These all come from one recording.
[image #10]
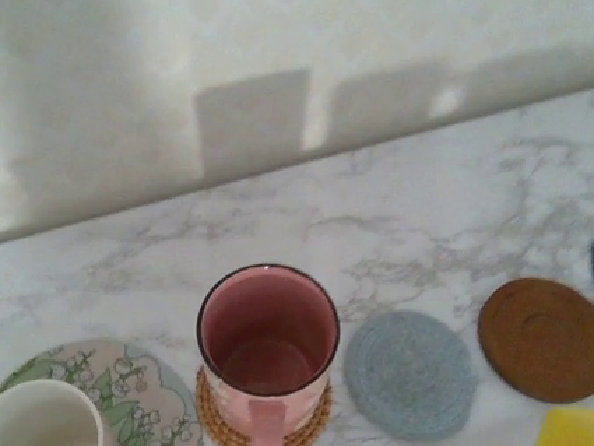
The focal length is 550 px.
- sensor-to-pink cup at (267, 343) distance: 43 cm
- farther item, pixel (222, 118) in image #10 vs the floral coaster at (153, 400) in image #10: pixel (222, 118) in image #10
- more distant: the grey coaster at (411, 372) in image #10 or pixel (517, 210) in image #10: pixel (517, 210) in image #10
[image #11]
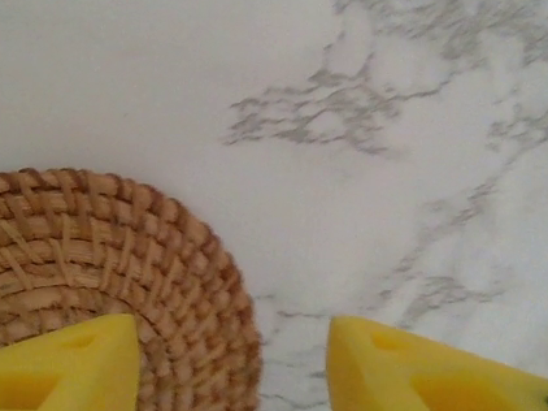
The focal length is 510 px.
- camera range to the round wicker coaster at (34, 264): 10 cm
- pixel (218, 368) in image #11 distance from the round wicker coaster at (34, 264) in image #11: 5 cm
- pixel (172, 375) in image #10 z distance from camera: 43 cm
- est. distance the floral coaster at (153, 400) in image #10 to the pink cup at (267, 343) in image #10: 10 cm
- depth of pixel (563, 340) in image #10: 46 cm
